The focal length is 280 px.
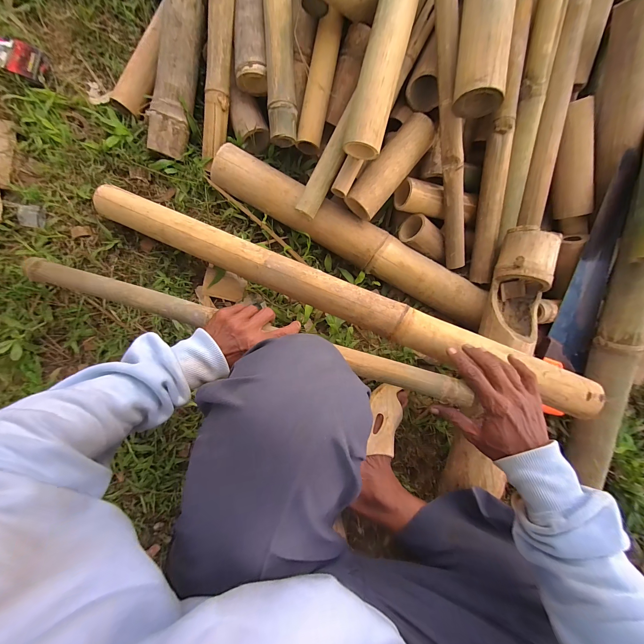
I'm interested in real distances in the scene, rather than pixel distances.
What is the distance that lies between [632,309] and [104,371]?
2.757 feet

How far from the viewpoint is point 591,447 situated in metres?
0.567

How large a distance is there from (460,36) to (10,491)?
2.411ft

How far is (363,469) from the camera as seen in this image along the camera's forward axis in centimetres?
48.2

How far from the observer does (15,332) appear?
0.483m

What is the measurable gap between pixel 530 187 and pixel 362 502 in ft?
2.145

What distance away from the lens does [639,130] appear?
0.487m

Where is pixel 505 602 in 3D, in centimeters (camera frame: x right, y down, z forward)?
(24.2, 37.0, 37.0)

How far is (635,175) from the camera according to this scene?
50.1 centimetres

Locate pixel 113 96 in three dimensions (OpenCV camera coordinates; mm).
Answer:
(-399, -431, 537)

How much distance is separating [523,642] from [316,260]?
641 millimetres

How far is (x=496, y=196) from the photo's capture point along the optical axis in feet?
1.741

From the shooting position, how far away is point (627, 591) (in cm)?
25.7

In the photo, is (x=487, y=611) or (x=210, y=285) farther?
(x=210, y=285)

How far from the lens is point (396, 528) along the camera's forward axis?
45.1 cm

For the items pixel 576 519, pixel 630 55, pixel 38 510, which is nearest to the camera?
pixel 38 510

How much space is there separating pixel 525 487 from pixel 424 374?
159mm

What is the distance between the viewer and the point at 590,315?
22.07 inches

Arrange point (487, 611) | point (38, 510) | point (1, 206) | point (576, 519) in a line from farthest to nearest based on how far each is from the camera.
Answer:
point (1, 206), point (487, 611), point (576, 519), point (38, 510)

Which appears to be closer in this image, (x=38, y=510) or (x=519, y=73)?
(x=38, y=510)

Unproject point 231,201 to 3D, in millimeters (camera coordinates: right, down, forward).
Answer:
(-181, -241, 559)

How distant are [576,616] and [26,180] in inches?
40.80
